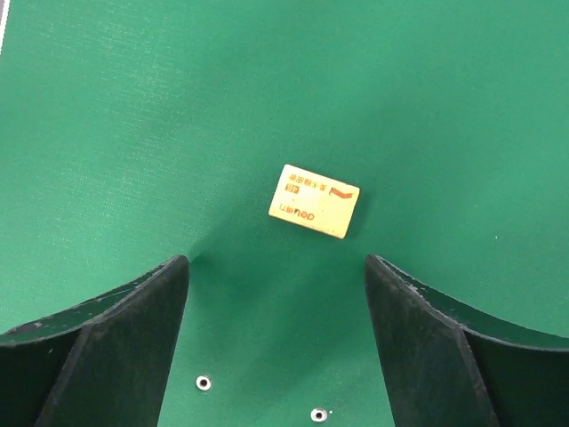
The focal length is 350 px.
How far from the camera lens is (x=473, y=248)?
14.9cm

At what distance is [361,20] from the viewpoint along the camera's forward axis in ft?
0.485

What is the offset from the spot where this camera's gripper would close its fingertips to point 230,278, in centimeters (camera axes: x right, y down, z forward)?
(-2.0, 0.7, 0.4)

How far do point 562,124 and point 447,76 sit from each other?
2.05 inches

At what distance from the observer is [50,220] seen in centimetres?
15.6

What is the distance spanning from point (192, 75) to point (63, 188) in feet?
0.253

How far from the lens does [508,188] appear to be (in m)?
0.147

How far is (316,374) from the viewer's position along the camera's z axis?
0.153 m

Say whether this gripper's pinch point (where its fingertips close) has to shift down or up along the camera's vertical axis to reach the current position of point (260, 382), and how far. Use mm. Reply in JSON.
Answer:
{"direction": "down", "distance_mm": 53}

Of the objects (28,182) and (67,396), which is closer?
(67,396)

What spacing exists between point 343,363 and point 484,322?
0.085 m

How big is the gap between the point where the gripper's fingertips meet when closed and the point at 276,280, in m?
0.009

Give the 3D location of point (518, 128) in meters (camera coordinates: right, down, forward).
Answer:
(0.099, -0.037, 0.146)

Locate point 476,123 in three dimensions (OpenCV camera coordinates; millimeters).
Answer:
(82, -40, 147)

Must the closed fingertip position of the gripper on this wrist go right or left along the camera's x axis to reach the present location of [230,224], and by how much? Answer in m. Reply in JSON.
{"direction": "left", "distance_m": 0.020}

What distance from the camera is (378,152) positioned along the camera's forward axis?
0.490 ft

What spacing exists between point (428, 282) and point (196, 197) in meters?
0.107

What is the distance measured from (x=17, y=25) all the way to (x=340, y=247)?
0.171 m

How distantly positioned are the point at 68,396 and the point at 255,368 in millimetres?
100

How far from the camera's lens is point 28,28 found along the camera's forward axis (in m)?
0.151

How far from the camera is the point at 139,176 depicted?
0.154 meters

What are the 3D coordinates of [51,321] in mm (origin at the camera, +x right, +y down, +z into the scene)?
(-54, 24, 80)

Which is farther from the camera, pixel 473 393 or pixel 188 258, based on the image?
pixel 188 258

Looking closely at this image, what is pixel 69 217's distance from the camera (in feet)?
0.512
